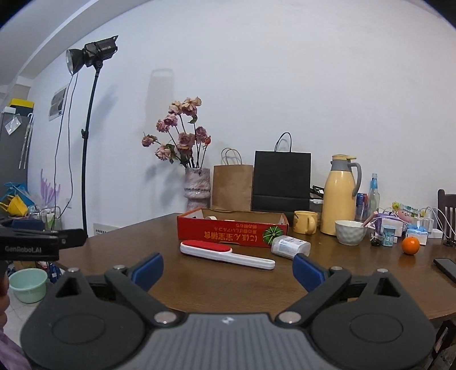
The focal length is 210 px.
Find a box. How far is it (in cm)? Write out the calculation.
Location: (242, 228)
Edges: (177, 224), (287, 231)
Size in pixels = sqrt((287 - 177)^2 + (231 - 224)^2) = 110 px
Actual size ≈ 32.4 cm
Depth = focal length * actual size / size in pixels = 210 * 32.4 / 110 = 61.9 cm
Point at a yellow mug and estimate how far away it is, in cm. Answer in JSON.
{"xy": [304, 220], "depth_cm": 75.9}
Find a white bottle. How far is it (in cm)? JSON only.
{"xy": [287, 247], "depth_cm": 49.5}
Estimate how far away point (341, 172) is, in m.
0.72
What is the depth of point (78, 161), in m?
1.40
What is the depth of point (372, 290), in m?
0.06
